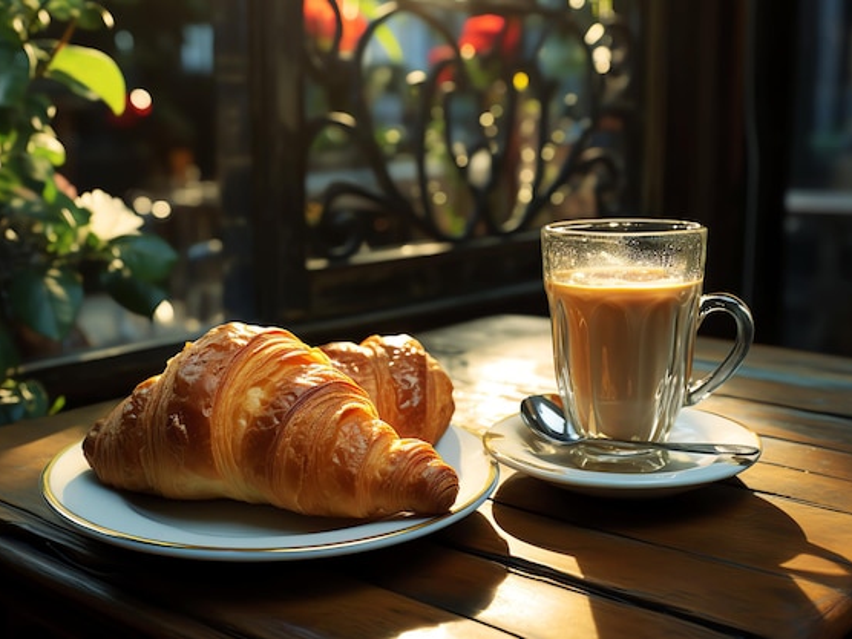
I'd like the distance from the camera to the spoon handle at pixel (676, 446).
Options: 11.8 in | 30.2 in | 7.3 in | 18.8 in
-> 30.2 in
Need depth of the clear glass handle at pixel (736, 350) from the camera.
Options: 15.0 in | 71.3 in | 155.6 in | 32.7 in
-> 32.7 in
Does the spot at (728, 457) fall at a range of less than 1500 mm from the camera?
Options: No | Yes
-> Yes
